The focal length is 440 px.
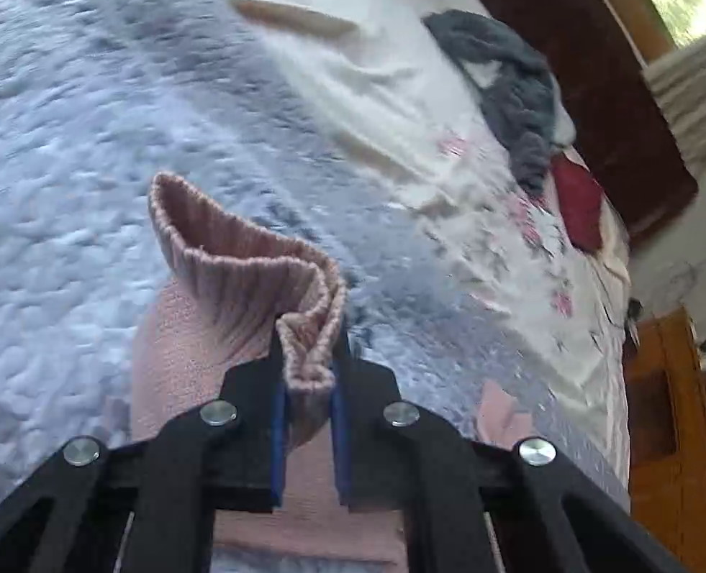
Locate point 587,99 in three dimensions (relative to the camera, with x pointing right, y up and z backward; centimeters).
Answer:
(97.4, 71.0, -149.7)

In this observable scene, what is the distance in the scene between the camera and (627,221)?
69.30 inches

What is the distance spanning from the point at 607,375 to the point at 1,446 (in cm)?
132.7

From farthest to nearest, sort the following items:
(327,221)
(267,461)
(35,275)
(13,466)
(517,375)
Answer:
(517,375)
(327,221)
(35,275)
(13,466)
(267,461)

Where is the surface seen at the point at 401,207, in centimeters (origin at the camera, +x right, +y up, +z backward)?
(6.7, 10.8, -60.5)

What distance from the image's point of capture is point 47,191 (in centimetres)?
24.6

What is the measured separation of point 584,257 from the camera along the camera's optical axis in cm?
132.5

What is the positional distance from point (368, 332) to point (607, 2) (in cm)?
168.6

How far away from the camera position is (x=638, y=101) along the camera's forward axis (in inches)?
56.91

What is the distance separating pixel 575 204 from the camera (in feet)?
4.266

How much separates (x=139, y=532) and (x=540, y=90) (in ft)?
4.683

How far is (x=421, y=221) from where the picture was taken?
0.635 meters

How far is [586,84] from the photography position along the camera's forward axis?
1.462 m

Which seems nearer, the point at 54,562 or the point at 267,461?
the point at 54,562

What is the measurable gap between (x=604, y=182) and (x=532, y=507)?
2.003 metres

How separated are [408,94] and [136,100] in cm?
56.8

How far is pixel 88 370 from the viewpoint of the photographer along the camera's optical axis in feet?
0.785

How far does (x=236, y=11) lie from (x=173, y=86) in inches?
7.24

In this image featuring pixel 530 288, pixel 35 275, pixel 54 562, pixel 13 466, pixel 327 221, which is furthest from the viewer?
pixel 530 288

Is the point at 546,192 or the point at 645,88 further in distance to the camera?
the point at 645,88

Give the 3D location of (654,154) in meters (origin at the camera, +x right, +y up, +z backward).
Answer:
(1.345, 0.514, -1.552)

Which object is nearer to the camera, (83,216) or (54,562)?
(54,562)

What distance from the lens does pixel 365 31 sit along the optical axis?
2.224 ft
